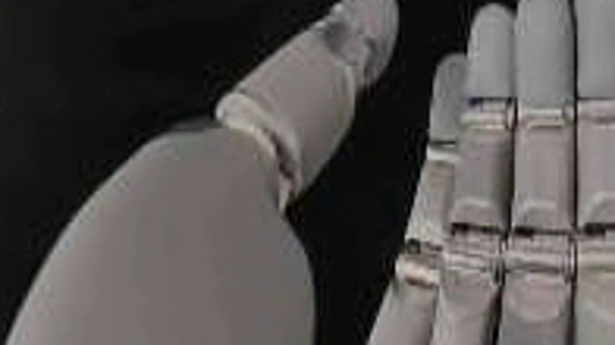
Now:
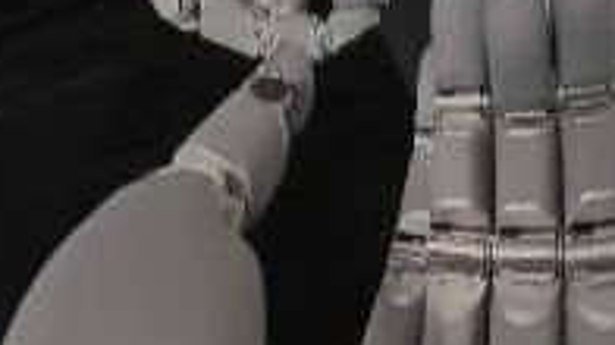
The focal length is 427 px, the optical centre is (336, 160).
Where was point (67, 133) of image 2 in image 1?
out of view
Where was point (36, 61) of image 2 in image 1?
out of view
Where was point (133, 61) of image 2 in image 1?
out of view
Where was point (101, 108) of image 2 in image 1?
out of view
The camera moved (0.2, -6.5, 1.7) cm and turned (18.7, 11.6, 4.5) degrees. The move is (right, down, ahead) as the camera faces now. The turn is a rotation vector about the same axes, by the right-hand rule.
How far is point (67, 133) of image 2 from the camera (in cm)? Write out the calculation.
Match in image 1: out of view, so can't triangulate
Estimated depth ≈ 96.3 cm
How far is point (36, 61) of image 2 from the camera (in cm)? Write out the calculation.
Match in image 1: out of view, so can't triangulate
Estimated depth ≈ 115.8 cm
